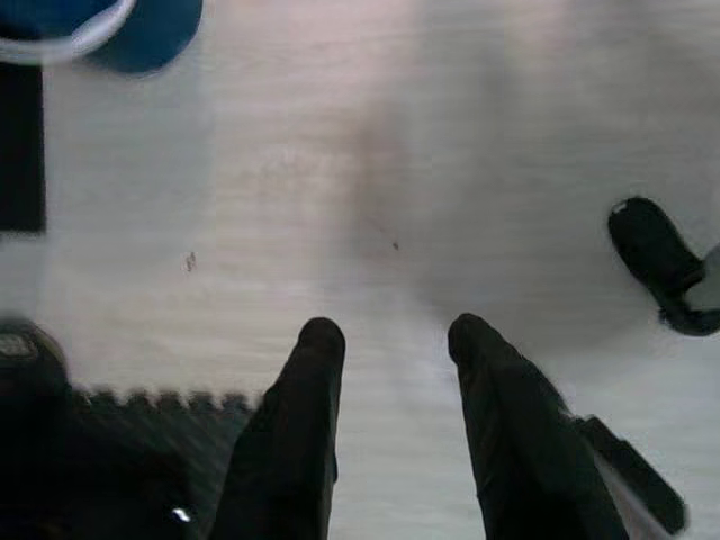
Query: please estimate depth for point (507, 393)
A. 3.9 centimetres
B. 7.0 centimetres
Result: B. 7.0 centimetres
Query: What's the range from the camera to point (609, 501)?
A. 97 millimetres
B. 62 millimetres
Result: B. 62 millimetres
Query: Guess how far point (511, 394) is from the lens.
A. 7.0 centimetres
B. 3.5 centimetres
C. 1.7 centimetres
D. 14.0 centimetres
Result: A. 7.0 centimetres
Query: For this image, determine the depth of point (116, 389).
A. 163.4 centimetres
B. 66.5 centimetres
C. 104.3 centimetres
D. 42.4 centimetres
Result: B. 66.5 centimetres
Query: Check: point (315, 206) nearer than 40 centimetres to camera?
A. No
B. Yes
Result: A. No
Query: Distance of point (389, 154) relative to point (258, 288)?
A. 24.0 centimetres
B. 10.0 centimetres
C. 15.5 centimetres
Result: A. 24.0 centimetres
